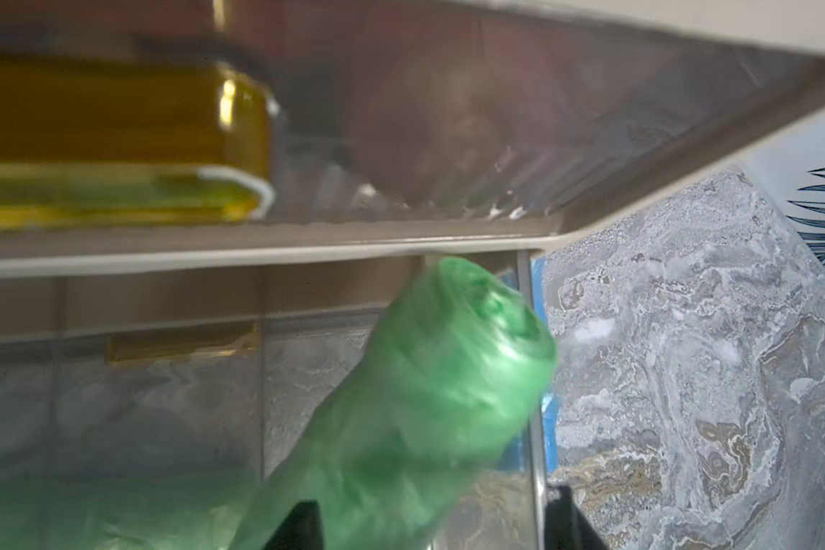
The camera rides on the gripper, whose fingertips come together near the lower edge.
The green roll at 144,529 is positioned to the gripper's left.
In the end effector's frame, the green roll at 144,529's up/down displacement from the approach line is 7.5 centimetres down.
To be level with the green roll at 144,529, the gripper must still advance 5.3 centimetres.
